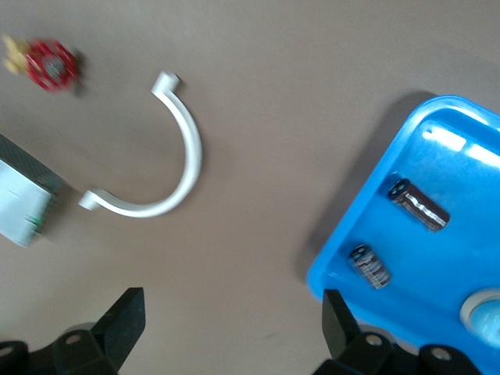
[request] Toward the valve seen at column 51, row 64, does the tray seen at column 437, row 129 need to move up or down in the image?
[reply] up
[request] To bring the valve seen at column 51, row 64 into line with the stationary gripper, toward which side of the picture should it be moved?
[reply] right
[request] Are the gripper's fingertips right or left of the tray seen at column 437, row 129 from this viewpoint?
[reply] left
